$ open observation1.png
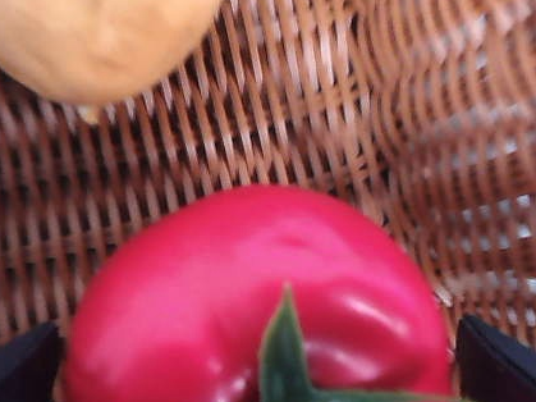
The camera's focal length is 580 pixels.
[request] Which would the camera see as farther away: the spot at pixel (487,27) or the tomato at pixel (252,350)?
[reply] spot at pixel (487,27)
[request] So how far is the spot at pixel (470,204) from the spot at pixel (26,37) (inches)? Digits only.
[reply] 4.3
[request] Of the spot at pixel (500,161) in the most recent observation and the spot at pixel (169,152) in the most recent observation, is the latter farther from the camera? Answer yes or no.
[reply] yes
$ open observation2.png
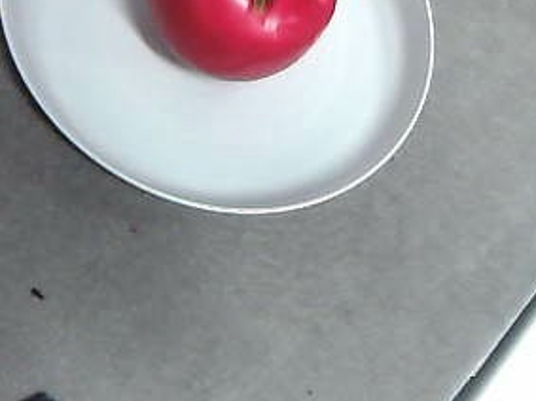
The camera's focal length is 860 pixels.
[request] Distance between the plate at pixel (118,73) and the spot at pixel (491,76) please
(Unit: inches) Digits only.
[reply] 7.1
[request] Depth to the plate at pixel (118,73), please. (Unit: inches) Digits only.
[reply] 14.5
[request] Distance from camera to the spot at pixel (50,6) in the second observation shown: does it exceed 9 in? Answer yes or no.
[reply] yes
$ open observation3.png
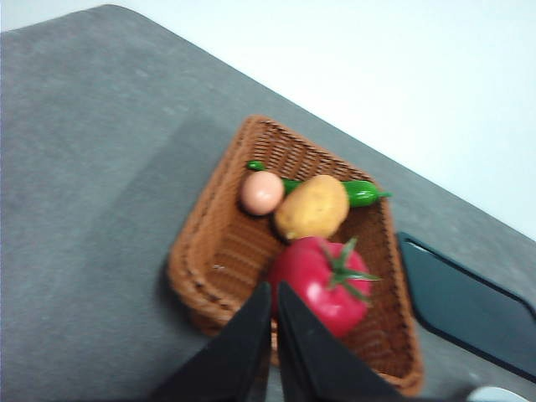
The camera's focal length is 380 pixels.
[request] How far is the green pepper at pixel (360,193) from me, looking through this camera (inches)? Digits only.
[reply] 17.2
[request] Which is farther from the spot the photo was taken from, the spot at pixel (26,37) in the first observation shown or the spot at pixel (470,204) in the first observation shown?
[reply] spot at pixel (470,204) in the first observation shown
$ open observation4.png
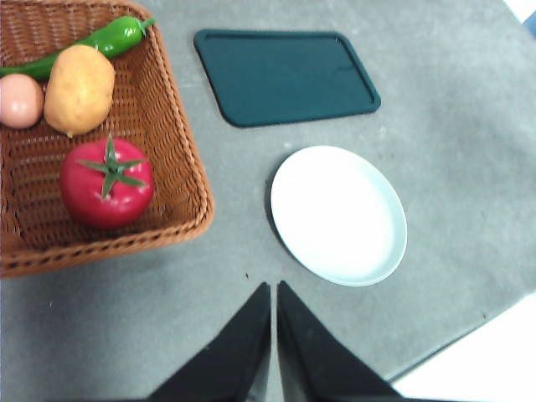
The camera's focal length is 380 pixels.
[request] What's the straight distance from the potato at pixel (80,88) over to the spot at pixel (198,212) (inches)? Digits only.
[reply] 6.2
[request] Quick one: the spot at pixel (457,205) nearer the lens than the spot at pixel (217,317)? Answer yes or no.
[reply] no
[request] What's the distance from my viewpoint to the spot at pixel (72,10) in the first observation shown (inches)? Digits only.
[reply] 4.3
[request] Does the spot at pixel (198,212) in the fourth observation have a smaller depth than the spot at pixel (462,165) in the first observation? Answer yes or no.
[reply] no
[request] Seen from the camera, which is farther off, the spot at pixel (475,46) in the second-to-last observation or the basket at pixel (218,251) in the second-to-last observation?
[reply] spot at pixel (475,46) in the second-to-last observation
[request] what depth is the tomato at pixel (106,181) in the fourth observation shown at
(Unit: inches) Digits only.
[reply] 12.3
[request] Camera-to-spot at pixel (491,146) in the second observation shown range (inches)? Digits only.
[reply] 16.1
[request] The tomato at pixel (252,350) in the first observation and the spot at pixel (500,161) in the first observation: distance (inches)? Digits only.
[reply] 3.0
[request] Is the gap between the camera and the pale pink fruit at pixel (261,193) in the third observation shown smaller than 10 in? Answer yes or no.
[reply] no
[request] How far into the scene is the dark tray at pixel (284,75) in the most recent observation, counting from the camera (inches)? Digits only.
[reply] 21.9
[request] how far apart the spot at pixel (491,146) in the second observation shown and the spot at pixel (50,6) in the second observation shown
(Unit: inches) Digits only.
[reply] 8.2
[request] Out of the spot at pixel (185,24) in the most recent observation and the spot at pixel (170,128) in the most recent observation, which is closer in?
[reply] spot at pixel (170,128) in the most recent observation
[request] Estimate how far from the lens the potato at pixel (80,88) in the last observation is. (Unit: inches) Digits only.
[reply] 13.8
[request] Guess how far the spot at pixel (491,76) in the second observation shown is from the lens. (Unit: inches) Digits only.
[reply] 16.6
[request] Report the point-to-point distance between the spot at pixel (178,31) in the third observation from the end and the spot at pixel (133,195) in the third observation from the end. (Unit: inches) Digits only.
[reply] 2.7
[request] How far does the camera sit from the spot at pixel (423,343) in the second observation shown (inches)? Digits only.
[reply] 14.6
